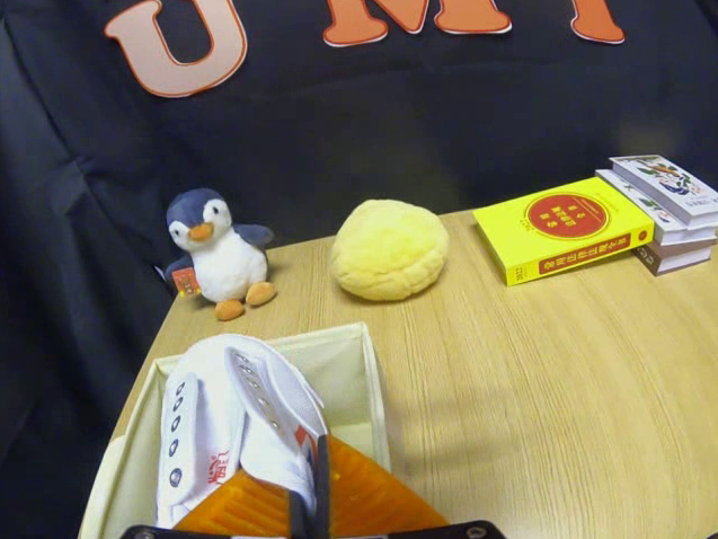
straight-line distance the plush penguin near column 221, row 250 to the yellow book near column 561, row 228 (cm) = 52.4
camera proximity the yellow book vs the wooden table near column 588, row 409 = wooden table
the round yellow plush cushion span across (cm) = 15.5
